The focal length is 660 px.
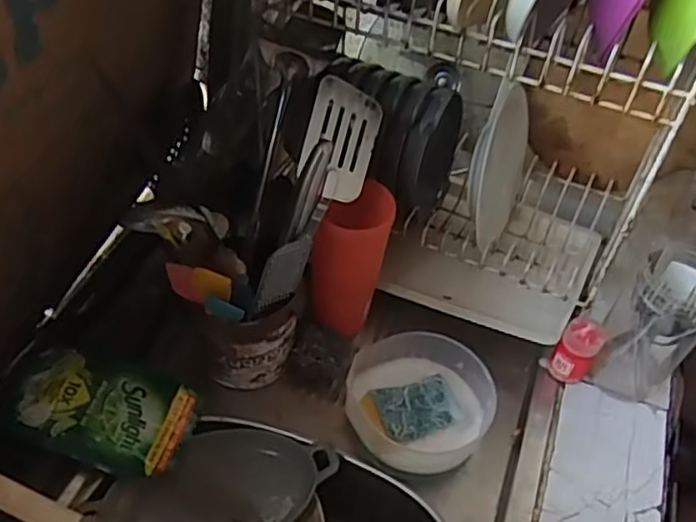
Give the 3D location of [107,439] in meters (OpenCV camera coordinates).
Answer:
(-0.240, 0.179, 0.639)

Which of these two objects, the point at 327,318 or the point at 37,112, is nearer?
the point at 37,112

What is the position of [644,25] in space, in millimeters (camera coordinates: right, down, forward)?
(271, -212, 633)

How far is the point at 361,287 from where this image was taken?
73.6 centimetres

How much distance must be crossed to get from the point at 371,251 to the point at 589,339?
0.832ft

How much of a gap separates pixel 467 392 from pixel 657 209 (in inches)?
13.99

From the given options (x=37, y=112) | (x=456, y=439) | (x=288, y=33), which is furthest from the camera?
(x=288, y=33)

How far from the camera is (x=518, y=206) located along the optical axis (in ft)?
3.053

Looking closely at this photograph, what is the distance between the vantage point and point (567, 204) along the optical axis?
899 mm

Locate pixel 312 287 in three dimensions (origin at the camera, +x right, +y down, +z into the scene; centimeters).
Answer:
(-4.0, 3.2, 73.3)

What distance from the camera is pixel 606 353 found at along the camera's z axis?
2.493 ft

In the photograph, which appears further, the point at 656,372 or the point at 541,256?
the point at 541,256

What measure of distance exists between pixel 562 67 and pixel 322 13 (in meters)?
0.282

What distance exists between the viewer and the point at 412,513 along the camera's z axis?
2.165 ft

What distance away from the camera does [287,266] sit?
0.626 m

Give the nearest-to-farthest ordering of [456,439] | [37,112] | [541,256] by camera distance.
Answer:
[37,112]
[456,439]
[541,256]

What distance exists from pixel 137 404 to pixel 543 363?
0.458m

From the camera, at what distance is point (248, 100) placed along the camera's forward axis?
0.815 metres

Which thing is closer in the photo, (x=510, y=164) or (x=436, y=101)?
(x=436, y=101)

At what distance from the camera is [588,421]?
723mm

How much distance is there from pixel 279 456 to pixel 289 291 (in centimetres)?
18.2

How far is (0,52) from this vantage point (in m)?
0.513

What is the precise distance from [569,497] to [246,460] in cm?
33.7
